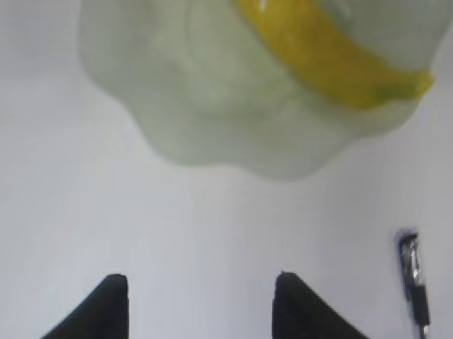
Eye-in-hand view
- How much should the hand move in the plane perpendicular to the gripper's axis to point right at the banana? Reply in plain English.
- 7 centimetres to the right and 6 centimetres up to line up with the banana.
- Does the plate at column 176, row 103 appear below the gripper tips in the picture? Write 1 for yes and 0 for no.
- 0.
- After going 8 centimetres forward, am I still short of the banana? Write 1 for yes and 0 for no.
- 1
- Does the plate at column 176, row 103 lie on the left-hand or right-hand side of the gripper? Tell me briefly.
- From what I can see, left.
